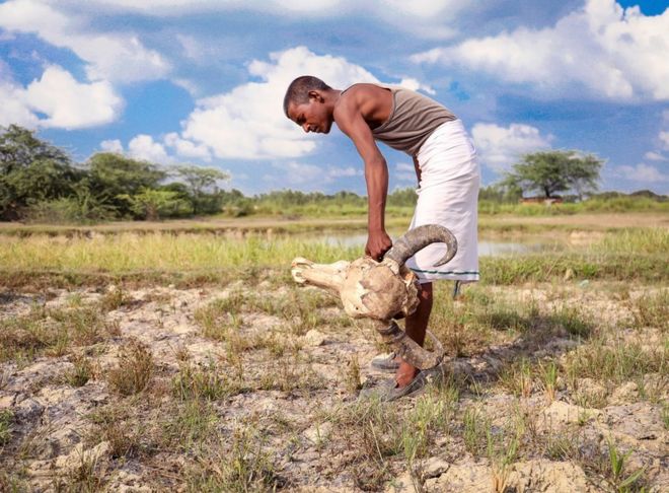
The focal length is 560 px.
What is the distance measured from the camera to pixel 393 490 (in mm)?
2207

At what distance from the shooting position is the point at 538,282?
7.23 m

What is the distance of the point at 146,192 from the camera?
2450 centimetres

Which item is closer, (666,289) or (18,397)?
(18,397)

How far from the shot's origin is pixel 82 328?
458 centimetres

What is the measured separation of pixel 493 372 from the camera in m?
3.65

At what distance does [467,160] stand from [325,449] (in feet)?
5.82

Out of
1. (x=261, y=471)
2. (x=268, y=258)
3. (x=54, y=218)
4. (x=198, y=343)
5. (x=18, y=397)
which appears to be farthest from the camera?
(x=54, y=218)

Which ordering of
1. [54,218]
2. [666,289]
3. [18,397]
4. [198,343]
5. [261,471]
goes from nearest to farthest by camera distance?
[261,471], [18,397], [198,343], [666,289], [54,218]

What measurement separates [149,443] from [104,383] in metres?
0.98

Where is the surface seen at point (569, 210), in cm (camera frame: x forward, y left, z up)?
(2970, -1234, 189)

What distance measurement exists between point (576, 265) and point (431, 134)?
521cm

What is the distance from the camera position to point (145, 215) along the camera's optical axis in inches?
950

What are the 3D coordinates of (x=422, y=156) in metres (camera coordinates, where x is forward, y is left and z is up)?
(3.33, -0.52, 0.53)

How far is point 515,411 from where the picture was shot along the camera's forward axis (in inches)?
111

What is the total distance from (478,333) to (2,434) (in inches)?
127

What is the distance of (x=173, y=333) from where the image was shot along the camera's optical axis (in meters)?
4.68

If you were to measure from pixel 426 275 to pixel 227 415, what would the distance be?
1.30 metres

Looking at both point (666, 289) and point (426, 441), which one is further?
point (666, 289)

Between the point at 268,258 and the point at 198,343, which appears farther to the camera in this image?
the point at 268,258

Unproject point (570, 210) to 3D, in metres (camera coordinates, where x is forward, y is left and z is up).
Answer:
(29.72, -12.40, 1.89)

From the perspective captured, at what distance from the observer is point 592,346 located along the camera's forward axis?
3.90 meters

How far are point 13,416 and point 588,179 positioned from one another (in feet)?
138
